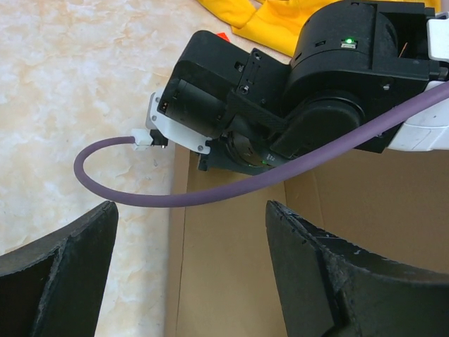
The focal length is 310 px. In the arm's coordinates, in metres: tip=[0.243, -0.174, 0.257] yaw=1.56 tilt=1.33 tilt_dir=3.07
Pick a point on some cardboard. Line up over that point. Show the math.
Cardboard: pixel (396, 200)
Going straight down, the gripper lands at: (137, 273)
Offset right in the picture ≈ 0.236 m
Offset up in the picture ≈ 0.058 m
Picture right, in the arm's axes = (cos(yaw), sin(yaw)) = (cos(1.56), sin(1.56)) = (0.011, 1.000)
Picture up, in the arm's axes = (-sin(yaw), cos(yaw)) = (-1.000, 0.011)
Move = offset right × picture right + offset up × picture up = 0.236 × (0.011, 1.000) + 0.058 × (-1.000, 0.011) = (-0.055, 0.237) m
Goal = tip + move = (0.243, -0.174) + (-0.055, 0.237) = (0.188, 0.063) m
Length of the move = √((-0.055)² + 0.237²) = 0.243 m
Lined up already (within 0.02 m)? 0.243 ≥ 0.02, so no
